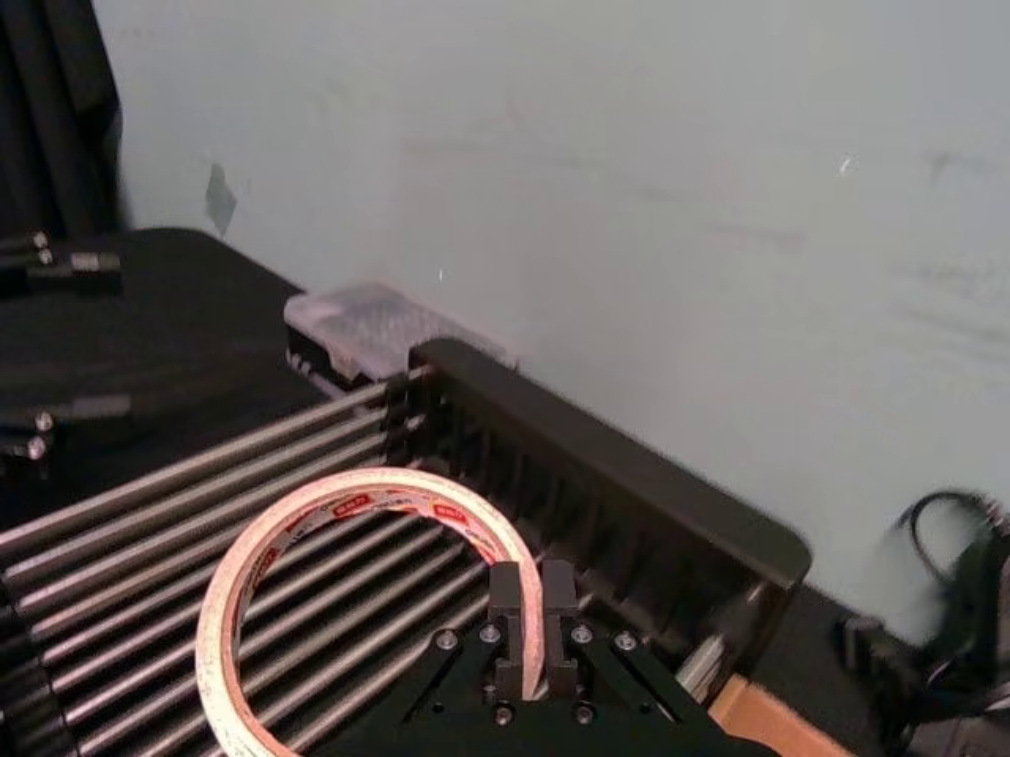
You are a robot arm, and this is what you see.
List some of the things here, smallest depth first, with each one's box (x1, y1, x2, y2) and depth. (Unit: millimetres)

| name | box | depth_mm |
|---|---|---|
| brown cardboard box | [709, 677, 851, 757] | 238 |
| black roller rack | [0, 339, 811, 757] | 250 |
| clear plastic box | [284, 284, 516, 394] | 419 |
| black curtain | [0, 0, 120, 238] | 741 |

